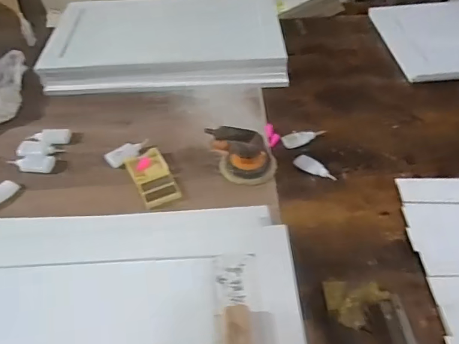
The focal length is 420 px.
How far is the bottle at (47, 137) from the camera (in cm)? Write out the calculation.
Endpoints: (27, 137), (71, 137)
True span ≈ 10.5 cm
Span in pixels = 71 - 27 = 44 px
Depth = focal length × true span / span in pixels = 420 × 10.5 / 44 = 100.2 cm
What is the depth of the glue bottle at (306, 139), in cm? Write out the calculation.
Endpoints: (282, 144), (326, 130)
True span ≈ 10.6 cm
Span in pixels = √((326 - 282)² + (144 - 130)²) = 46 px
Depth = focal length × true span / span in pixels = 420 × 10.6 / 46 = 96.8 cm
